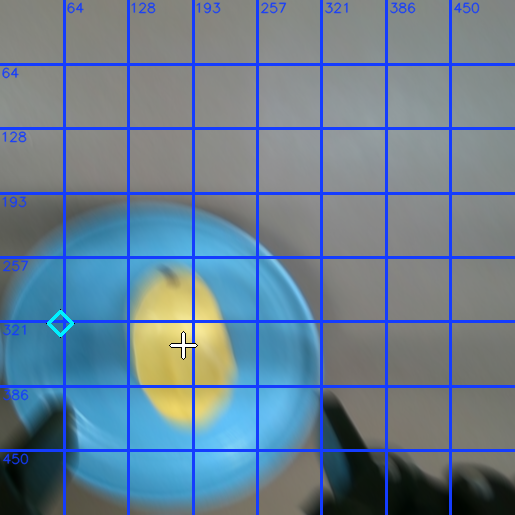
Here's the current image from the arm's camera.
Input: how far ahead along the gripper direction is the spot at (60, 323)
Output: 4.3 in
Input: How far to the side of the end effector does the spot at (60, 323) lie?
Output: Left by 3.7 in
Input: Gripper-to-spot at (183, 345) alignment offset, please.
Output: Left by 0.4 in, up by 0.4 in
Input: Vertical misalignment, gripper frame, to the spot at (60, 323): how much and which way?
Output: Up by 0.2 in
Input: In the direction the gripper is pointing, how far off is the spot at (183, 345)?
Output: 1.8 in
